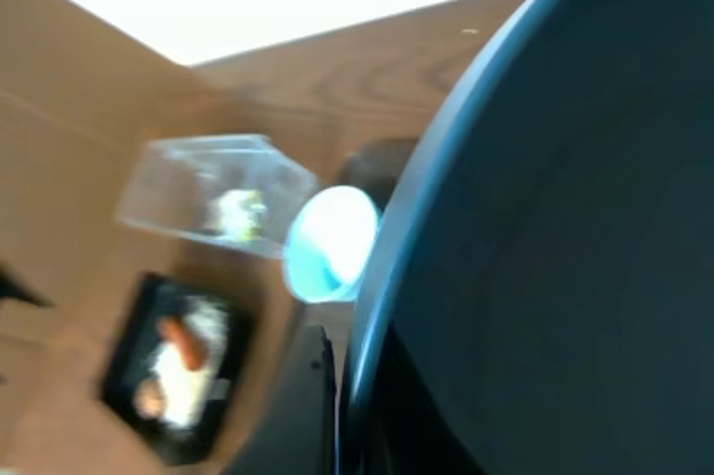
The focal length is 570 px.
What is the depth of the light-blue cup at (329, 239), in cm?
59.4
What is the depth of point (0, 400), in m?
1.001
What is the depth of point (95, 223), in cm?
108.6
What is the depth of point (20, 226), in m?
1.003
